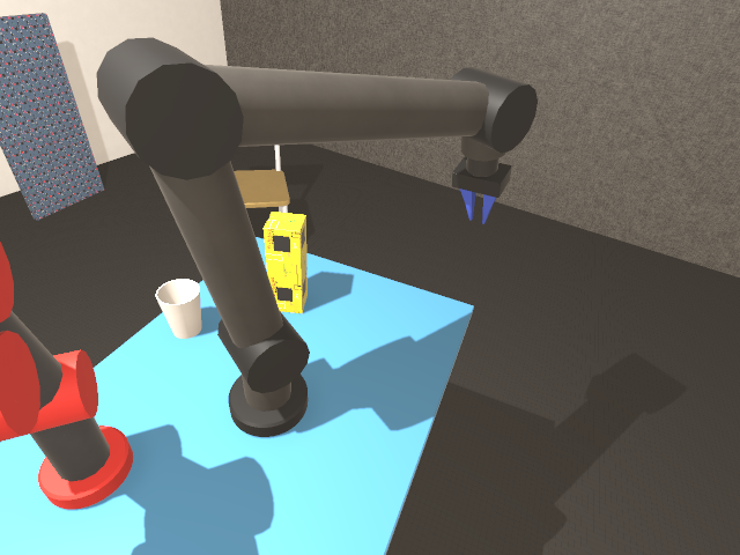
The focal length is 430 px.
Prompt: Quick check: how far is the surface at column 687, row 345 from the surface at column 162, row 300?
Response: Between the surface at column 687, row 345 and the surface at column 162, row 300, the distance is 261.5 centimetres.

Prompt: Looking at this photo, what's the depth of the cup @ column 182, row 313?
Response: In camera coordinates, the cup @ column 182, row 313 has a depth of 83.5 centimetres.

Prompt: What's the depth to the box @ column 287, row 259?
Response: The camera sees the box @ column 287, row 259 at a depth of 88.2 centimetres.

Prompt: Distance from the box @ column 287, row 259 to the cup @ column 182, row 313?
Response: Between the cup @ column 182, row 313 and the box @ column 287, row 259, the distance is 22.6 centimetres.

